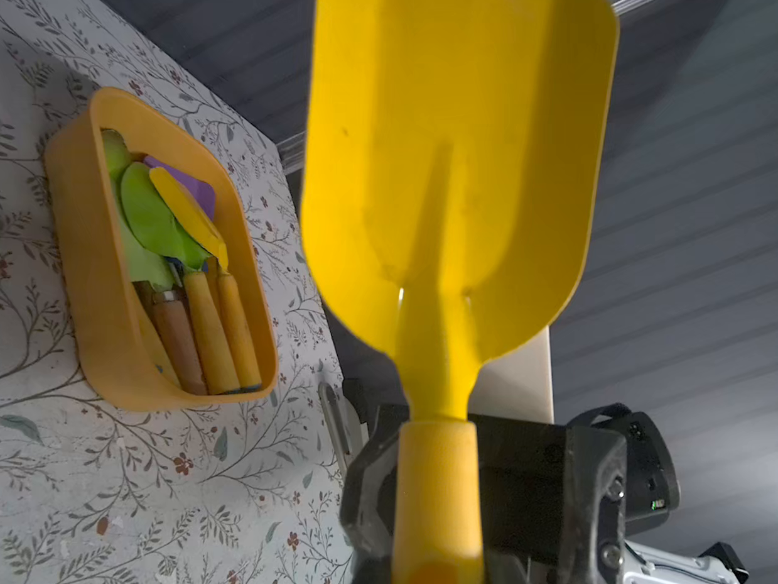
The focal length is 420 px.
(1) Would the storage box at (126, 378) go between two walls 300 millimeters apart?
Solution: Yes
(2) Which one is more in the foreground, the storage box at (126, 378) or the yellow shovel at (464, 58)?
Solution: The yellow shovel
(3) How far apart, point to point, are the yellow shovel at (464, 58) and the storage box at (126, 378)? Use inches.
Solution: 11.5 inches
